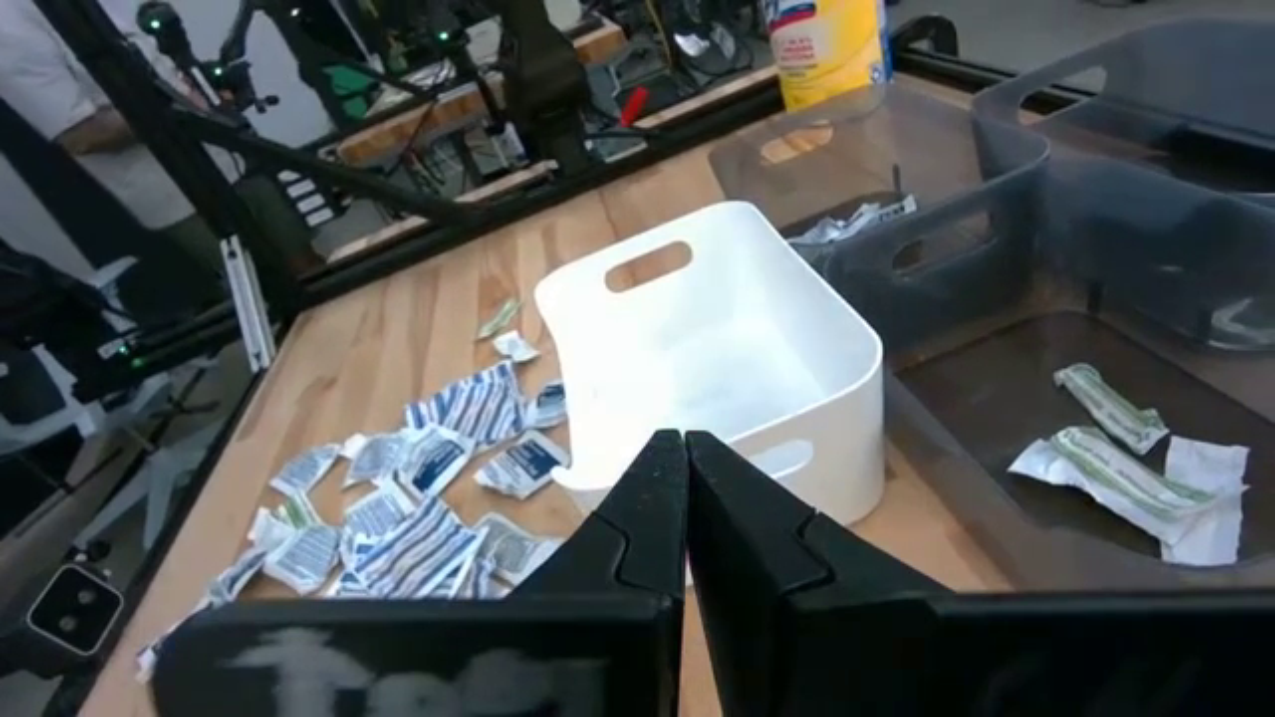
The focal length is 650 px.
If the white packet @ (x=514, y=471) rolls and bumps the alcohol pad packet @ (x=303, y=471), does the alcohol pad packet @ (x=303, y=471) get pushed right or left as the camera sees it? Left.
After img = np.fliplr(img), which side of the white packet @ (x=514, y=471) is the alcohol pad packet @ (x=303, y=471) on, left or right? Right.
